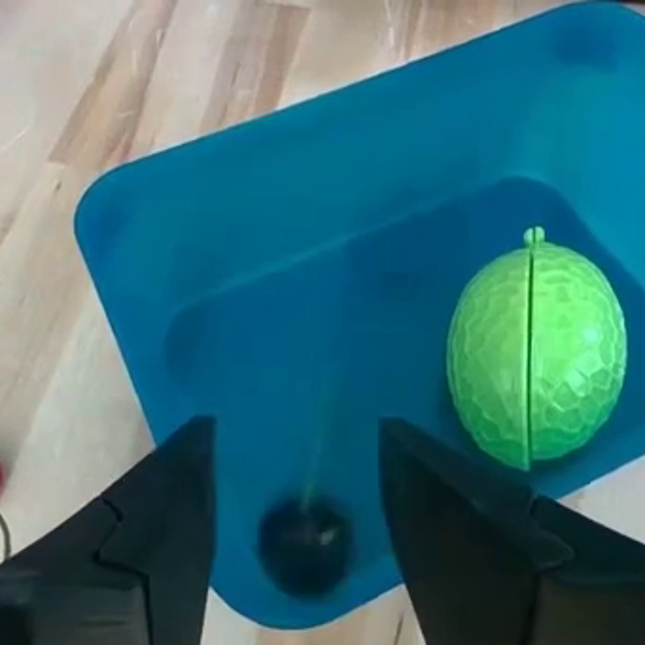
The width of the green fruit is 5.7 cm.
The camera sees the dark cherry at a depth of 18.3 cm.
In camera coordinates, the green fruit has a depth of 16.2 cm.
